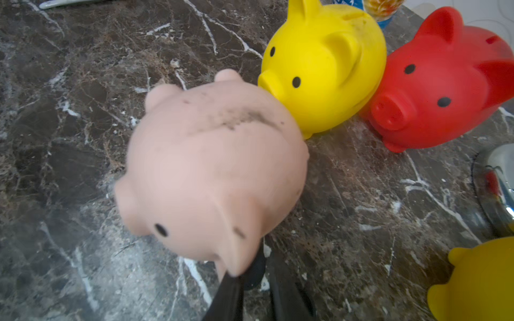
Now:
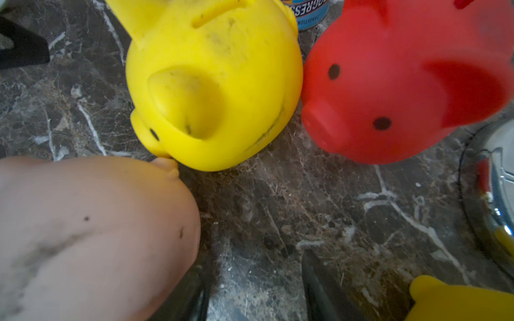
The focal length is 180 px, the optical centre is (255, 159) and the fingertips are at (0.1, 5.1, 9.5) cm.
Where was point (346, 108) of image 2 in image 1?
[416, 92]
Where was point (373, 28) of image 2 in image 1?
[439, 45]
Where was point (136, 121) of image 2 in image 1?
[270, 76]
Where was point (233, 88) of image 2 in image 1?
[363, 58]
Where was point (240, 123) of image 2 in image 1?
[358, 84]
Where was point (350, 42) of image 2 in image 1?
[423, 51]
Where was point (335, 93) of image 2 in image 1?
[408, 82]
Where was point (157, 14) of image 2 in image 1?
[319, 7]
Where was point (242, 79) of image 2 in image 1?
[367, 55]
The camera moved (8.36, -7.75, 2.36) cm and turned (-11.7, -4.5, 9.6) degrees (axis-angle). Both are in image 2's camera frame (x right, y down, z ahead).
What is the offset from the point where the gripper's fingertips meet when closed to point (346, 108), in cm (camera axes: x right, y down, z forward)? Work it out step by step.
Same point in image 1: (416, 92)
Lens distortion: small
Corrected for the turn = (416, 92) rotated by (11.7, 4.5, -9.6) degrees = (447, 3)
Disparity in y = 3 − 108 = -105 px
Pixels from centre = 3 − 159 = -156 px
Depth = (focal length × move down − pixels from centre × move ahead) ÷ disparity = (180 × (-7.75) − (-156) × 2.36) ÷ (-105) = (-1395 − (-368.16)) ÷ (-105) = -1026.84 ÷ (-105) = 9.8 cm
Right of the camera ≈ 4.9 cm
Down from the camera ≈ -2.6 cm
From the fingertips = (right, down, depth) − fingertips = (4.9, -2.6, 9.8) − (0.1, 5.1, 9.5) = (4.8, -7.7, 0.3) cm
Would the fingertips close on that exact spot? no
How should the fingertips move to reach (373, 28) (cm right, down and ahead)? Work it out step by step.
Same point in image 1: (439, 45)
Lens distortion: small
Corrected for the turn = (439, 45) rotated by (11.7, 4.5, -9.6) degrees = (483, -74)
Disparity in x = 483 − 373 = 110 px
Pixels from centre = 483 − 255 = 228 px
Depth = (focal length × move right − pixels from centre × move ahead) ÷ disparity = (180 × 8.36 − 228 × 2.36) ÷ 110 = (1504.8 − 538.08) ÷ 110 = 966.72 ÷ 110 = 8.8 cm
Right of the camera ≈ 5.7 cm
Down from the camera ≈ -6.0 cm
From the fingertips = (right, down, depth) − fingertips = (5.7, -6.0, 8.8) − (0.1, 5.1, 9.5) = (5.6, -11.1, -0.7) cm
Would the fingertips close on that exact spot? no
